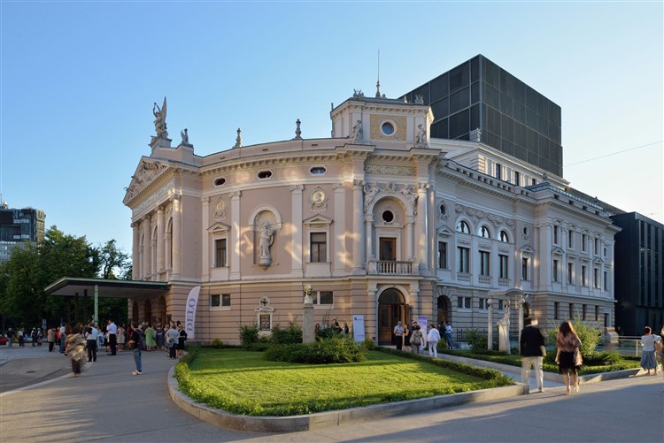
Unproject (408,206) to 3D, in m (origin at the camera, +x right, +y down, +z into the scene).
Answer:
(4.92, -0.97, 37.94)

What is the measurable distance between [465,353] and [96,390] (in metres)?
15.8

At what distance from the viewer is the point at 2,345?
197ft

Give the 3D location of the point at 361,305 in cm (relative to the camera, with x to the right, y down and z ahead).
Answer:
(182, 517, 3628)

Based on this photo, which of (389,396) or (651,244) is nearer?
(389,396)

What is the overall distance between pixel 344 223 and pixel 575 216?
28.1 m

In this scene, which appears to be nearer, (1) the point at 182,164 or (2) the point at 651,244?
(1) the point at 182,164

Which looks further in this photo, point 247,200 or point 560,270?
point 560,270

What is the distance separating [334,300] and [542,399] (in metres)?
23.6

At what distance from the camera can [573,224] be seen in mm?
55156

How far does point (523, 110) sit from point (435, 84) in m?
9.75

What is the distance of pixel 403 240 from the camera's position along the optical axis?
125 feet

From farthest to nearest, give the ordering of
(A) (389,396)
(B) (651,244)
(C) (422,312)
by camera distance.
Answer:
(B) (651,244) → (C) (422,312) → (A) (389,396)

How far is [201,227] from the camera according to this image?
4131 cm

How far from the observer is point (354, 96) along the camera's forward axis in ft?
126

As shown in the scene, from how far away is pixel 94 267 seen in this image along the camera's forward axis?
214 feet

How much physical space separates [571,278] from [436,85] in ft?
78.6

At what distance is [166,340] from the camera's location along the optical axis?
2877 centimetres

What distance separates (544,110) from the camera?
6612 cm

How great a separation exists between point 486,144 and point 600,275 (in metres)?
19.5

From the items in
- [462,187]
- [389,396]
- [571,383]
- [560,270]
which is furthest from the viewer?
[560,270]

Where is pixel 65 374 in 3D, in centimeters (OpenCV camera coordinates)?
(-984, 565, 2178)

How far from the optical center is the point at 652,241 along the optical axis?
68.0 meters
